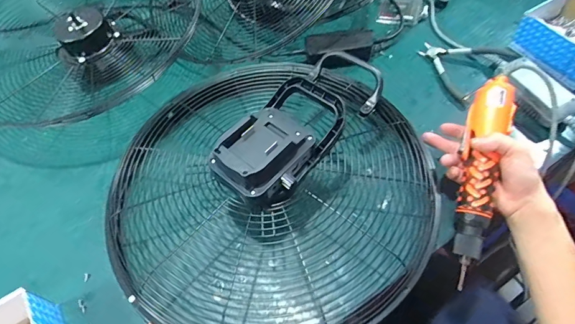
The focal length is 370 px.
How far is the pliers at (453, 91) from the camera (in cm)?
60.4
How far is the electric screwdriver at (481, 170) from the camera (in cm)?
46.5
